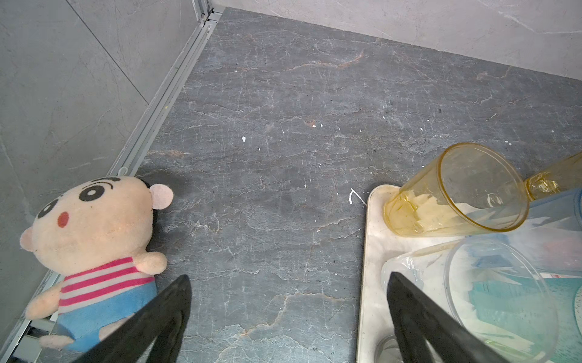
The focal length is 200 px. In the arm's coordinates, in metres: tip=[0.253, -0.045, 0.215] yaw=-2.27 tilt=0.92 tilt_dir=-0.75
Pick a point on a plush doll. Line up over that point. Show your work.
Plush doll: pixel (88, 236)
Spot straight below the gripper: (281, 282)
Offset right in the image ≈ -0.199 m
Offset up in the image ≈ 0.041 m
Image right, in the arm's axes = (cos(yaw), sin(yaw)) = (cos(-2.27), sin(-2.27)) = (-0.644, -0.765)
Image up, in the arm's axes = (-sin(yaw), cos(yaw)) = (0.765, -0.644)
Move = offset right × image right + offset up × image up = -0.199 × (-0.644, -0.765) + 0.041 × (0.765, -0.644) = (0.160, 0.126) m
Goal = tip + move = (0.253, -0.045) + (0.160, 0.126) = (0.413, 0.081) m
Length of the move = √(0.160² + 0.126²) = 0.204 m
Lined up before the move (within 0.02 m)? 0.204 ≥ 0.02, so no
